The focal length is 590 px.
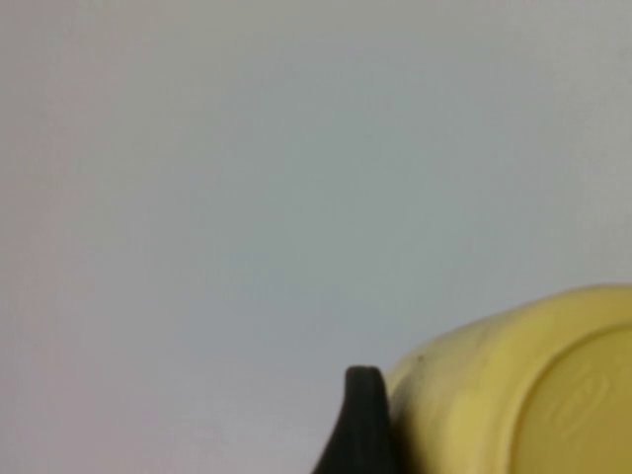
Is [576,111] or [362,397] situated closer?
[362,397]

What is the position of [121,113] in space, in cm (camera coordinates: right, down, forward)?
(-16.2, -11.5, 52.2)

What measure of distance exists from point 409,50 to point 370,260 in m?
0.176

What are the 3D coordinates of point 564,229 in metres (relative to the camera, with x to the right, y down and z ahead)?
(0.208, -0.013, 0.489)

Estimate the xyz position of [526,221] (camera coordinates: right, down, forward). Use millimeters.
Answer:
(178, -19, 490)

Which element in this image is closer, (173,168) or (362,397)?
(362,397)

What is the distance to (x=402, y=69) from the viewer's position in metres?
0.494

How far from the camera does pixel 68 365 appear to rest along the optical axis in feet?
1.705

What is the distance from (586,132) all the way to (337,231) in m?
0.216

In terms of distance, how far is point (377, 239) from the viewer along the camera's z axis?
19.74 inches

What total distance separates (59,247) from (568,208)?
43.0cm

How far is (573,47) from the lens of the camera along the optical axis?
0.484 m

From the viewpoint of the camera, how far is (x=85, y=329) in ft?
1.702

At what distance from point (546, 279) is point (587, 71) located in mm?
171

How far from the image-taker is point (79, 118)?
1.725 ft

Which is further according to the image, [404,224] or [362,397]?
[404,224]

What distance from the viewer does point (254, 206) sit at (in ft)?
1.663

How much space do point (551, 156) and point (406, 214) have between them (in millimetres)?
125

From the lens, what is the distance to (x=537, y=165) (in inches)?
19.27

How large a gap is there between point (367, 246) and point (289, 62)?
16.9 cm

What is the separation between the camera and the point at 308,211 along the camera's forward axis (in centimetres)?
50.4
